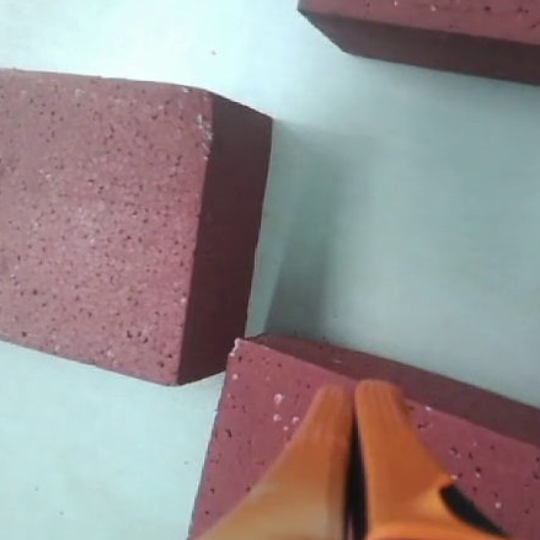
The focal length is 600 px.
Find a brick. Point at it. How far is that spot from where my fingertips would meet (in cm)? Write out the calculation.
Where the fingertips would meet: at (357, 429), depth ≈ 12.0 cm
Brick: at (117, 190), depth ≈ 24.7 cm
Forward = object depth - fingertip depth = 24.7 - 12.0 = 12.7 cm
Right of the fingertips ≈ -9.8 cm
Down from the fingertips ≈ -6.4 cm
Total distance = √(forward² + right² + down²) = √(12.7² + (-9.8)² + (-6.4)²) = 17.3 cm
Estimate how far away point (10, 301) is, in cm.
26.8
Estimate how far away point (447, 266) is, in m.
0.250
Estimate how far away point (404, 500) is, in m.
0.077
